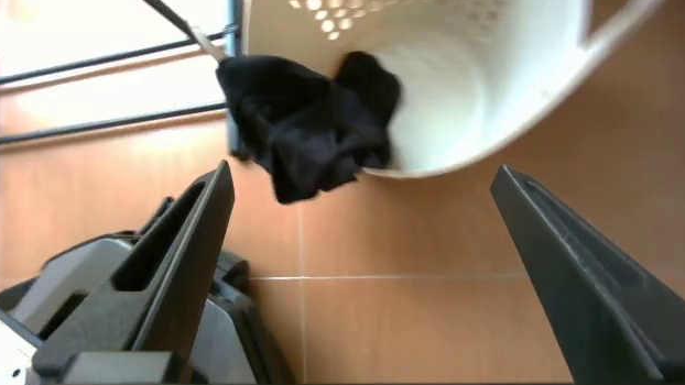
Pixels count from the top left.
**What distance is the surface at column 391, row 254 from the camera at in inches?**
Around 26.5 inches.

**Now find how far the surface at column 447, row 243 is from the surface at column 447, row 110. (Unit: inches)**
Around 9.6 inches.

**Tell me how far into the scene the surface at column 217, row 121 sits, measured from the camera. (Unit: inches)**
Around 29.6 inches.

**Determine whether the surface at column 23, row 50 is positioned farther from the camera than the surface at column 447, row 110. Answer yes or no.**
Yes.

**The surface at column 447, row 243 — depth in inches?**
Around 25.9 inches.

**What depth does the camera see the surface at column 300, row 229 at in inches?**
Around 27.8 inches.

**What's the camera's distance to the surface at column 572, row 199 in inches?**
Around 24.7 inches.

